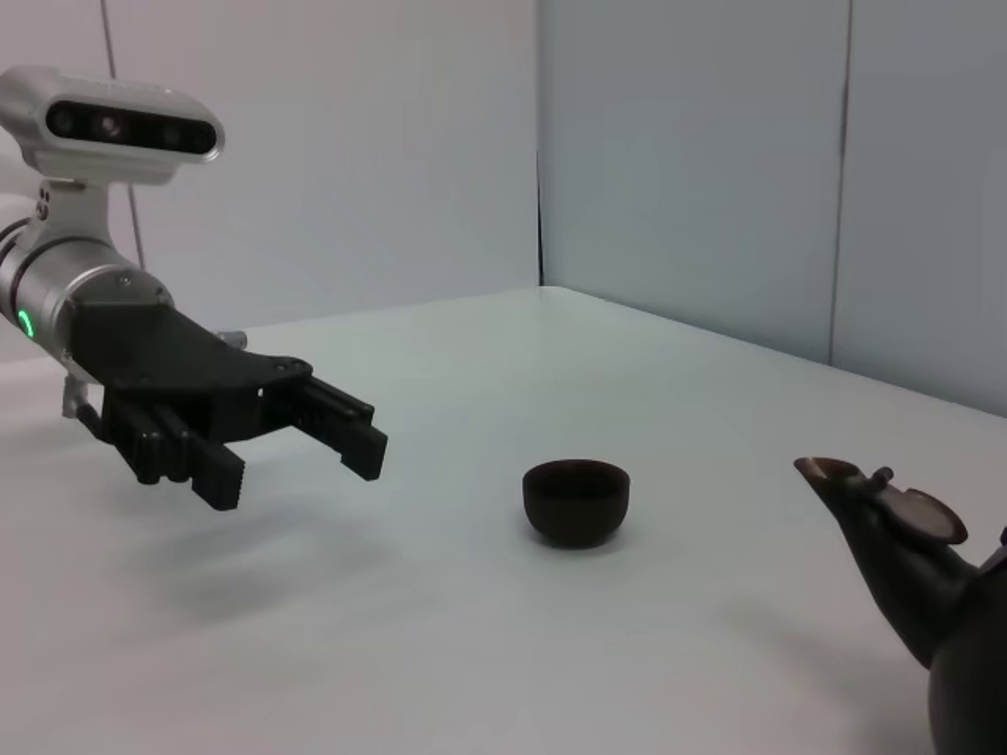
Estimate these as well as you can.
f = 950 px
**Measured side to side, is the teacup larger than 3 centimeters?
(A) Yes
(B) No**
(A) Yes

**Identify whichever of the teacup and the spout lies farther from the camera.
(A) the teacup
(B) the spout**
(A) the teacup

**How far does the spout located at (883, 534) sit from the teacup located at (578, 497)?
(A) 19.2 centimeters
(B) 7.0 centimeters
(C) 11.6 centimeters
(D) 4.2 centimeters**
(A) 19.2 centimeters

